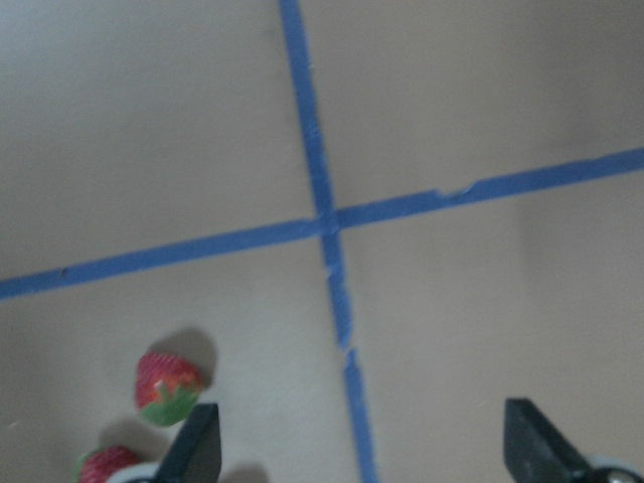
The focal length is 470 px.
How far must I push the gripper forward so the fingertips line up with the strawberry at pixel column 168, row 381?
6.3 centimeters or so.

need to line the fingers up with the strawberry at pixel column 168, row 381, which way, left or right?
Pretty sure it's left.

